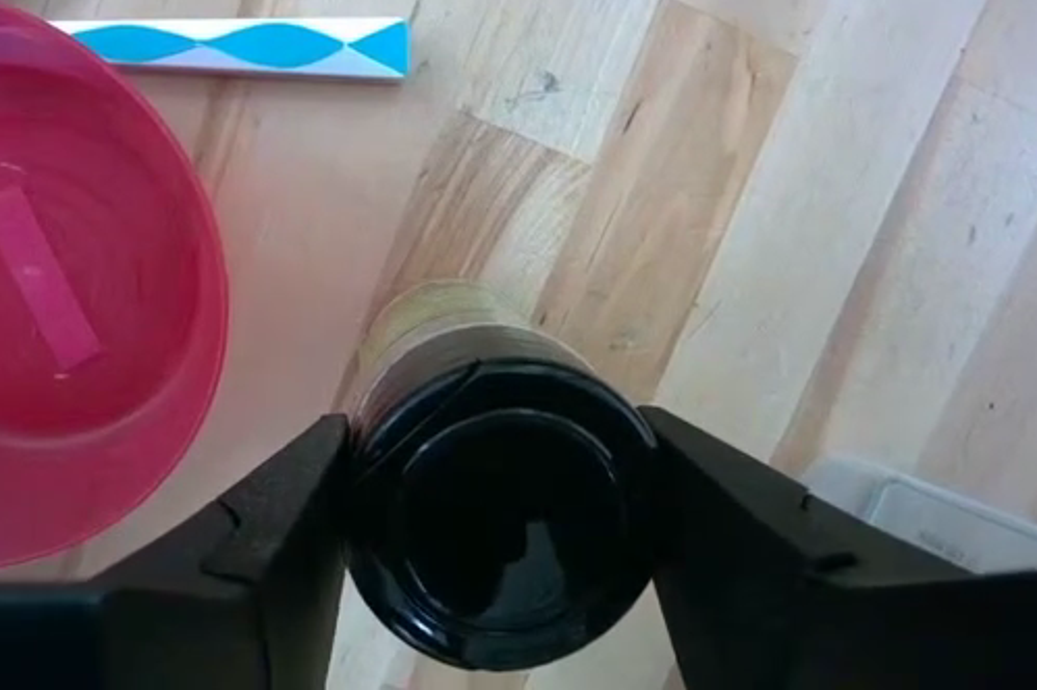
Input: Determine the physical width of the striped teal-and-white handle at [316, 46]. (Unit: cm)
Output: 1.2 centimeters
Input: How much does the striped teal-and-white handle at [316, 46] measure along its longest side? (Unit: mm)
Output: 74 millimeters
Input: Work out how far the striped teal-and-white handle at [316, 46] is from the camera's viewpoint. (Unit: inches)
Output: 6.3 inches
